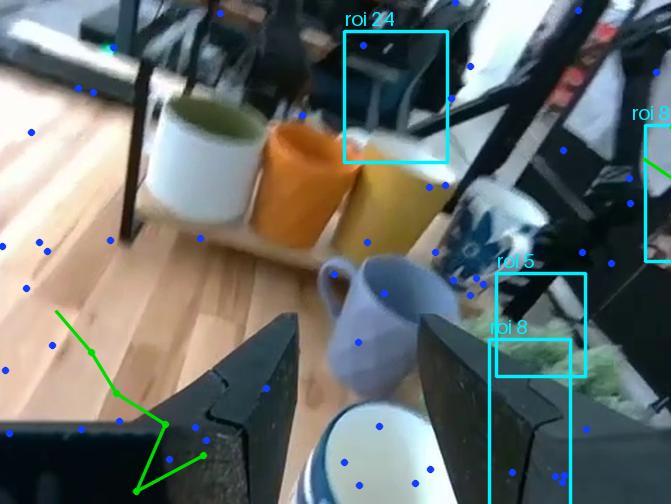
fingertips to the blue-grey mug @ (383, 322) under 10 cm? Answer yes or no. no
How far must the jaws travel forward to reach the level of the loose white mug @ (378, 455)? roughly 9.1 cm
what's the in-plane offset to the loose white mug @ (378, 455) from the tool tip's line 1.8 cm right, then 12.4 cm down
